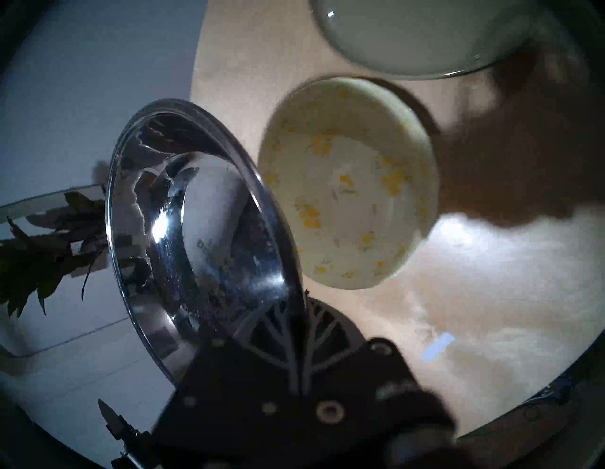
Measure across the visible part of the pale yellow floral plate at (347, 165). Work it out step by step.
Actual span ≈ 17.1 cm
Opposite edges: (313, 82), (395, 273)
Span in pixels = √((395 - 313)² + (273 - 82)²) = 208 px
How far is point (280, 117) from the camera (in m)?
0.22
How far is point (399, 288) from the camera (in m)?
0.21
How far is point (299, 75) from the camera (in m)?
0.22
